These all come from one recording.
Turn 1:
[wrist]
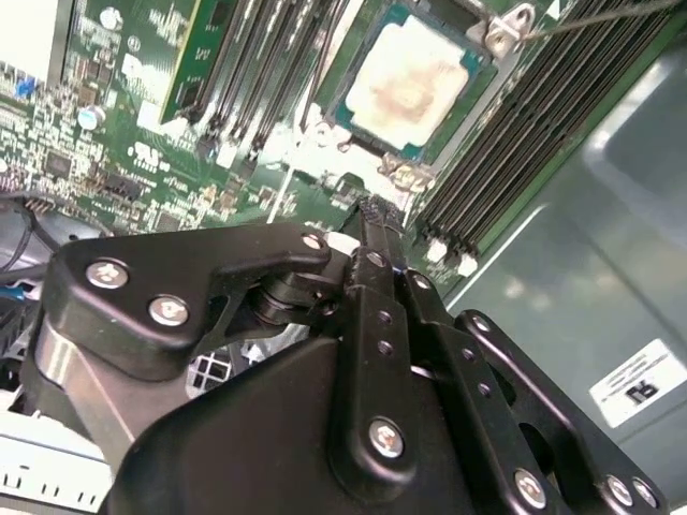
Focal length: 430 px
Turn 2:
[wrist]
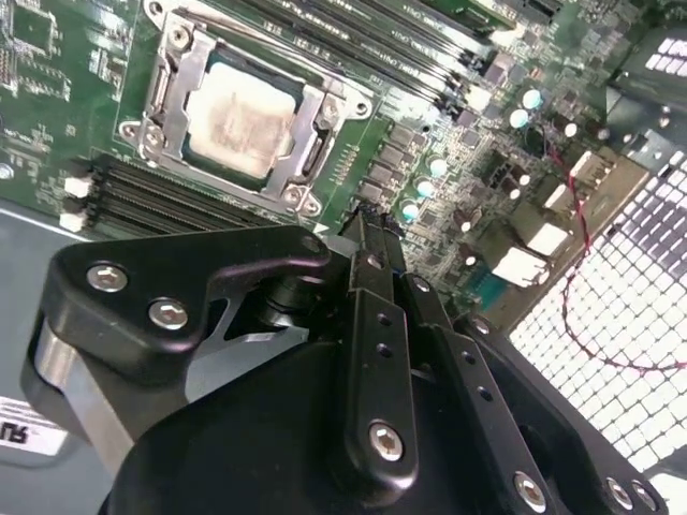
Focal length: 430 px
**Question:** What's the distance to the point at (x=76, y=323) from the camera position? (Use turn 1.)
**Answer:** 6.5 centimeters

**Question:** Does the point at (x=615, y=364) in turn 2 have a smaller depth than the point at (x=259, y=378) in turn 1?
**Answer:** no

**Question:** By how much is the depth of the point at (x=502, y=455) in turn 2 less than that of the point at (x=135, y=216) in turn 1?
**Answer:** 15.8 centimeters

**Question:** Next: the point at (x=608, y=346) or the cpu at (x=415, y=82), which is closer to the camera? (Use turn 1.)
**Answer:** the point at (x=608, y=346)

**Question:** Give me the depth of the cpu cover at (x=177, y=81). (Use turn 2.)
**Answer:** 18.1 centimeters

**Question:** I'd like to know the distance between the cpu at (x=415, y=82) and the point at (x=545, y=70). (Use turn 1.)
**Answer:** 5.9 centimeters

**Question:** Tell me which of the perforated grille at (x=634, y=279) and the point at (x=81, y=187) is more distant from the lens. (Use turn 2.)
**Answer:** the point at (x=81, y=187)

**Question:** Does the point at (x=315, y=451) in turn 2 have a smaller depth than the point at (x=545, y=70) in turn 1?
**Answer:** yes

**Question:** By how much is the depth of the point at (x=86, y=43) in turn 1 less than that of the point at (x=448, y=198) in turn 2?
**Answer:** 4.1 centimeters

